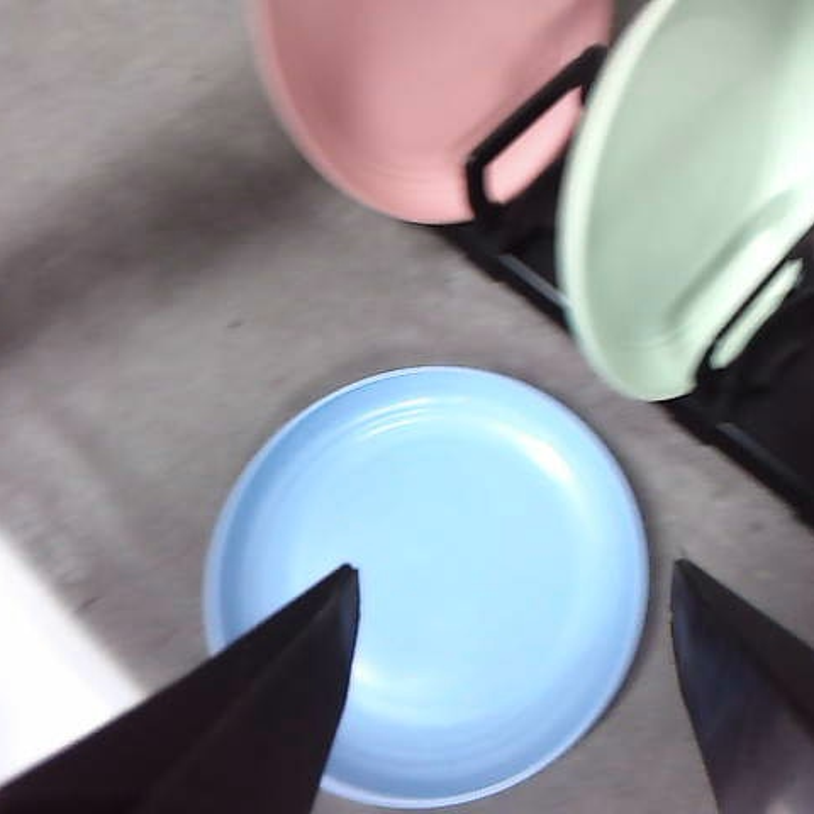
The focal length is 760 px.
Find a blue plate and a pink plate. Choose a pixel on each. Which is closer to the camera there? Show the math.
Blue plate: at (440, 568), depth ≈ 37.5 cm
Pink plate: at (416, 87), depth ≈ 41.5 cm
Compare the depths: 37.5 < 41.5
Closer to the camera: blue plate
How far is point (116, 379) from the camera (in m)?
0.413
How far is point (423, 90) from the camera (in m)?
0.418
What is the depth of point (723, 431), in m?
0.388
